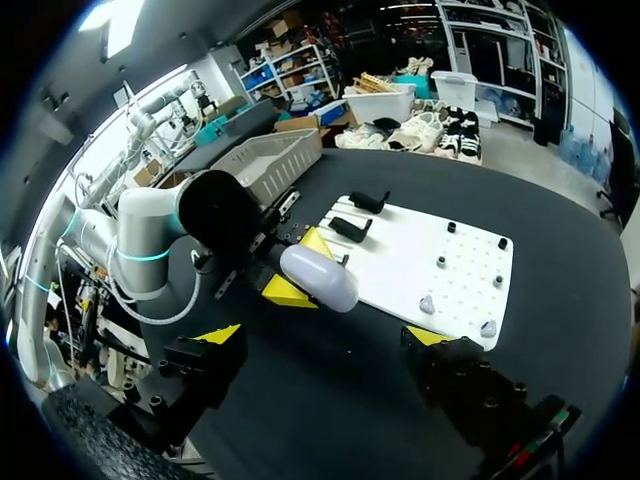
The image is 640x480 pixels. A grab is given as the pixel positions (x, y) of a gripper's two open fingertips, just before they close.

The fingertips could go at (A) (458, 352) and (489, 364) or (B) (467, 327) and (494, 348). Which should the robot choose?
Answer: B

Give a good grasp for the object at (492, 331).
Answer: [[466, 320], [501, 344]]

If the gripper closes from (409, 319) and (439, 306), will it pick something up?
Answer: Yes

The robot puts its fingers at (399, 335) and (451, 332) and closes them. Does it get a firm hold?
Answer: No

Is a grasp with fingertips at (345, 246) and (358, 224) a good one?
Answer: Yes

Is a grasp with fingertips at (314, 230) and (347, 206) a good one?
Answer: No

